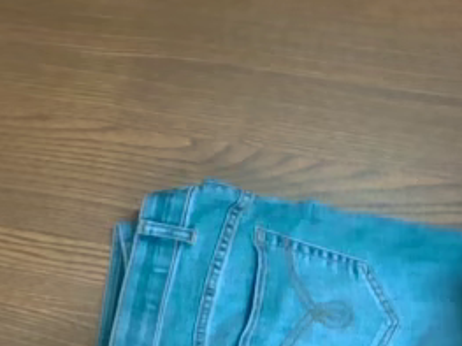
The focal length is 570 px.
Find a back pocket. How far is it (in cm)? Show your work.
Pixel: (317, 338)
Endpoints: (250, 312), (392, 334)
Size in the image = √((392 - 250)² + (334 - 312)²) = 144 px
True size ≈ 12.7 cm
Distance = focal length × true size / size in the image = 570 × 12.7 / 144 = 50.3 cm
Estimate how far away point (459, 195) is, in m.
0.55
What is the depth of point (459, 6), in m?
0.62
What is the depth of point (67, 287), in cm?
53.4
